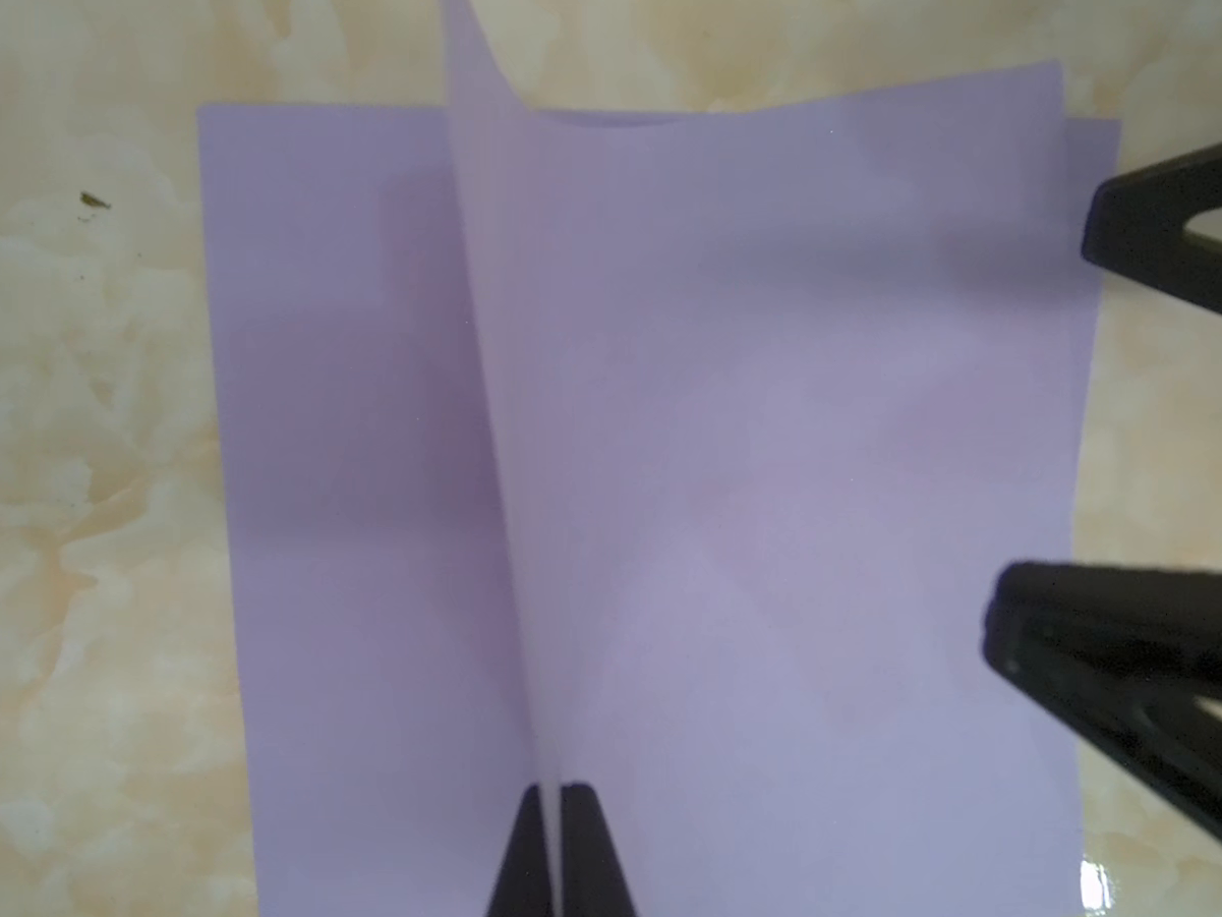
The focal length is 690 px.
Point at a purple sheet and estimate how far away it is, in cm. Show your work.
Pixel: (771, 311)
Edges: (224, 458), (1071, 497)
Size in pixels = sqrt((1071 - 224)^2 + (497 - 458)^2) = 848 px
Physical size ≈ 19.7 cm
Depth = focal length * physical size / size in pixels = 690 * 19.7 / 848 = 16.0 cm
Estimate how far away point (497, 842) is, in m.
0.172
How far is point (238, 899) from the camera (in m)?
0.171
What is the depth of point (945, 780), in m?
0.174
